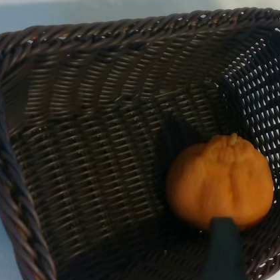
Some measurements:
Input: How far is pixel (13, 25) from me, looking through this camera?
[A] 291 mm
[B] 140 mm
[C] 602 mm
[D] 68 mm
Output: [A] 291 mm
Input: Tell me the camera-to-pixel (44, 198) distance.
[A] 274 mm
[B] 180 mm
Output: [A] 274 mm
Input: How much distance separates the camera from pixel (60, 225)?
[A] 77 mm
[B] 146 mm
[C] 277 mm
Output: [C] 277 mm
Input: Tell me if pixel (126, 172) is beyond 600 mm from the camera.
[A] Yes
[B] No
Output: [B] No
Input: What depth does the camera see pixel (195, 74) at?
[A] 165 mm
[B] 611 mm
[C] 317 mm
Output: [C] 317 mm
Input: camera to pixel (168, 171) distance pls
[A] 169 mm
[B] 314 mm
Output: [B] 314 mm
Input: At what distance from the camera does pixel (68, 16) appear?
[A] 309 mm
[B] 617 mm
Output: [A] 309 mm
